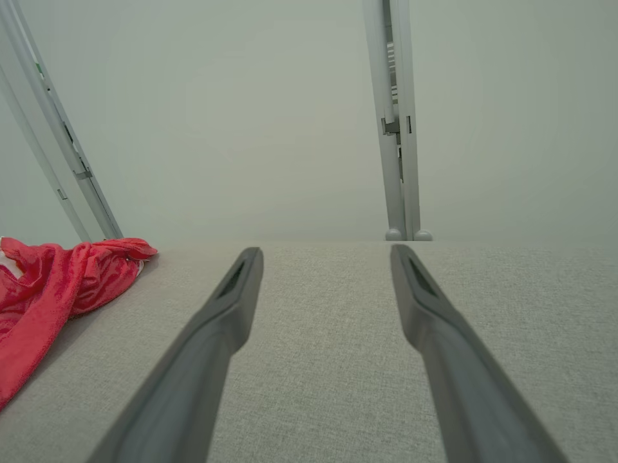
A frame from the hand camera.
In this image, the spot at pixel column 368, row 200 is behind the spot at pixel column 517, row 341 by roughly 52.2 centimetres.
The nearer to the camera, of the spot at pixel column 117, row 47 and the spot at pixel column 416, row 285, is the spot at pixel column 416, row 285.
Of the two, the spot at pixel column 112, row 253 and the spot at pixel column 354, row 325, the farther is the spot at pixel column 112, row 253.
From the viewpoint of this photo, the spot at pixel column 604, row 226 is 59.6 centimetres away.
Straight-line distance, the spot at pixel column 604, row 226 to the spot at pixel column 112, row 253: 88.6 centimetres.
